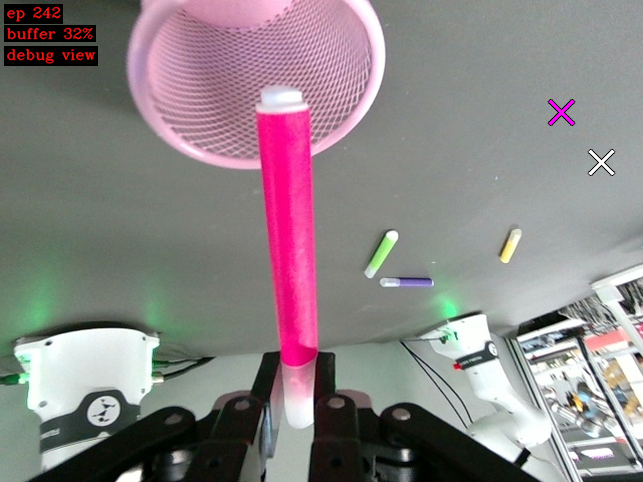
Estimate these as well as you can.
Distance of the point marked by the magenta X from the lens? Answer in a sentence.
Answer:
In camera coordinates, the point marked by the magenta X has a depth of 36.5 cm.
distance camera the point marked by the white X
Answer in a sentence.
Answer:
Along the camera's viewing axis, the point marked by the white X is 48.0 cm out.
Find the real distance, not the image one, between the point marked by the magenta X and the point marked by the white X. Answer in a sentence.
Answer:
The vector from the point marked by the magenta X to the point marked by the white X has a length of 16.9 cm.
